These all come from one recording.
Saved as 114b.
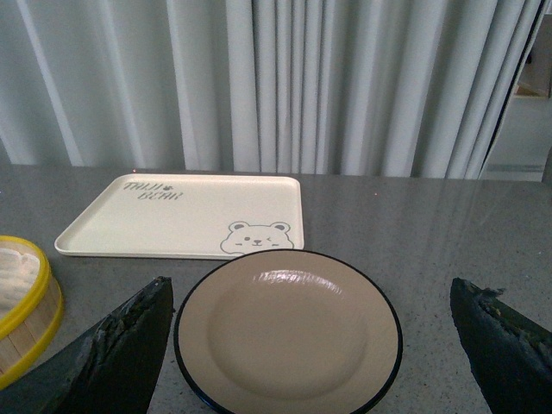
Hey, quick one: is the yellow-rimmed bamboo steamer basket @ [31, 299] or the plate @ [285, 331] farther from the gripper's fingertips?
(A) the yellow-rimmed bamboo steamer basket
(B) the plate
A
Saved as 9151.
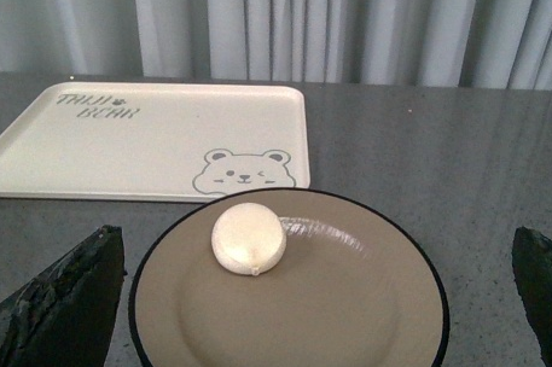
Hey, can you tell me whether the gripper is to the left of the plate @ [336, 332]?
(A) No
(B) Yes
B
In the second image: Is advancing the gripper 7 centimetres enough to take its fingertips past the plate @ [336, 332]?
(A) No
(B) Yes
A
